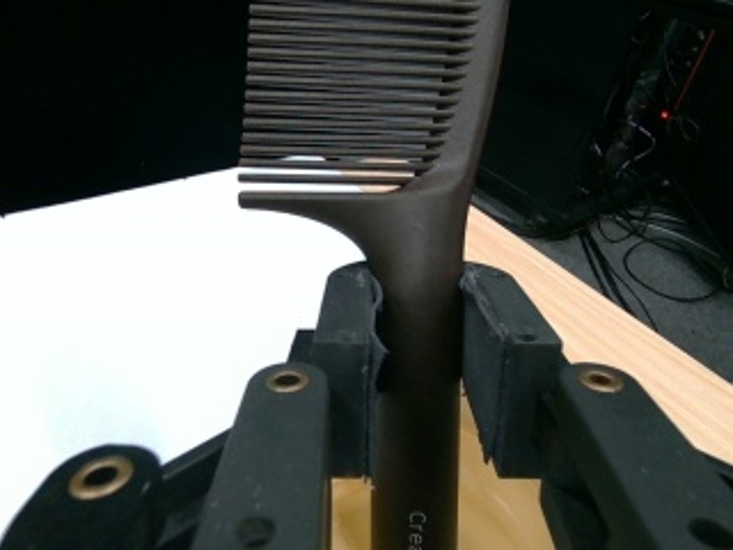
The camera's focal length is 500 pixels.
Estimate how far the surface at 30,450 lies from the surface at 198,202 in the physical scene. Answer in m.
About 0.209 metres.
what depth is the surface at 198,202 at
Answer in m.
About 0.379 metres.
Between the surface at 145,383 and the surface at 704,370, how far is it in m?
About 0.331 metres.
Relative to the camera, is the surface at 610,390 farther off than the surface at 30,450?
No.
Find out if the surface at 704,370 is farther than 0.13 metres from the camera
Yes.
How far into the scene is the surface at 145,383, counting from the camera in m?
About 0.248 metres.
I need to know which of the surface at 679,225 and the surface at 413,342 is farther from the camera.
The surface at 679,225.
